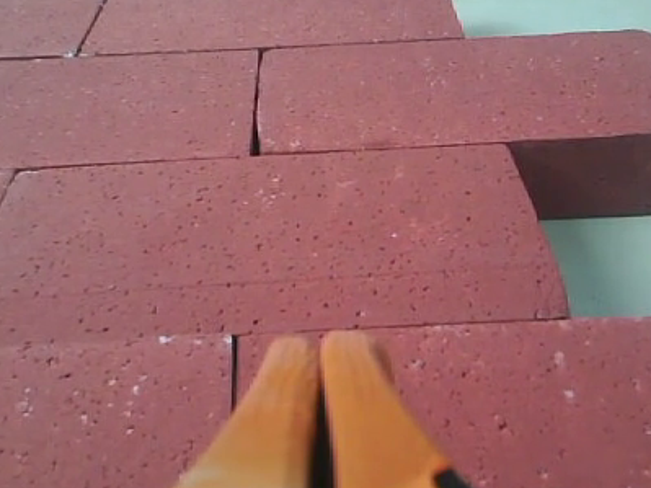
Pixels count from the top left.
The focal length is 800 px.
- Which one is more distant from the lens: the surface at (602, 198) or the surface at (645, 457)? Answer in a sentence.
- That's the surface at (602, 198).
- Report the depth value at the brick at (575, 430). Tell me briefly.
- Looks like 26.1cm.
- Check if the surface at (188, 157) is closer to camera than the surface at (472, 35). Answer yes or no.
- yes
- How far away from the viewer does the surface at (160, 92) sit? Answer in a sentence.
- Its depth is about 44.2cm.
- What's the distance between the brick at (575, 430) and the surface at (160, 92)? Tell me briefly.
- Close to 28.7cm.
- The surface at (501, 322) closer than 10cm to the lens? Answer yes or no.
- no
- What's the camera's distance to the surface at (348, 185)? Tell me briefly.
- Close to 36.6cm.
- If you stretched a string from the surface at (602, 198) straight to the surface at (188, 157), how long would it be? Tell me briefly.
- Best guess: 21.1cm.
